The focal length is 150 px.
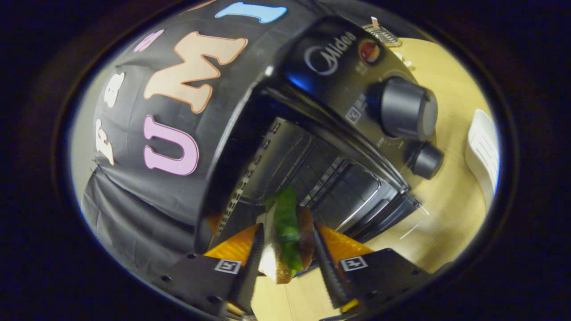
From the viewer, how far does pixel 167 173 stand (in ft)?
1.826

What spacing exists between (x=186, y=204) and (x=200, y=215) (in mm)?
821

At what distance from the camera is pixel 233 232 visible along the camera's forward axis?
0.765 ft

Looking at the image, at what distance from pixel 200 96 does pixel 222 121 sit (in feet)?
0.495

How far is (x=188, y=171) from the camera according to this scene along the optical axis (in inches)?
23.38

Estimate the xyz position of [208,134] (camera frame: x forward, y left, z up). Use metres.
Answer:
(0.523, 0.331, 0.150)

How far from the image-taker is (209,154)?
0.579 metres

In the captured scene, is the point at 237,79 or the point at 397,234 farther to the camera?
the point at 237,79

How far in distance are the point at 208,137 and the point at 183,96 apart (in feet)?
0.770

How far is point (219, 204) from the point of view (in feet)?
0.234

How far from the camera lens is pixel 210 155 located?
23.03 inches

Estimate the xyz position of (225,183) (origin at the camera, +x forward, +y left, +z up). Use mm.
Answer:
(65, 30, -9)

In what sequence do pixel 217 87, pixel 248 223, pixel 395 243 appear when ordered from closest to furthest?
pixel 395 243
pixel 248 223
pixel 217 87

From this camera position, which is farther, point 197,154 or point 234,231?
point 197,154

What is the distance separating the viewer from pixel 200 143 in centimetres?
53.6

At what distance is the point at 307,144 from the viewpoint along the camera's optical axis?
1.005 feet

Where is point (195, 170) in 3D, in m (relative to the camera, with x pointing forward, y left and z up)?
(0.602, 0.451, -0.023)

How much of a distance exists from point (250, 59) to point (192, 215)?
3.155 feet

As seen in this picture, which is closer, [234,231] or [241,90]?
[234,231]

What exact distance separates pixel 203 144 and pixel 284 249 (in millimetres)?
600

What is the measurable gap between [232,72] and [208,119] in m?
0.228

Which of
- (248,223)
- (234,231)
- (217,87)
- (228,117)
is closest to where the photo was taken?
(234,231)

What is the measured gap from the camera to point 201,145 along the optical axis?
541 mm
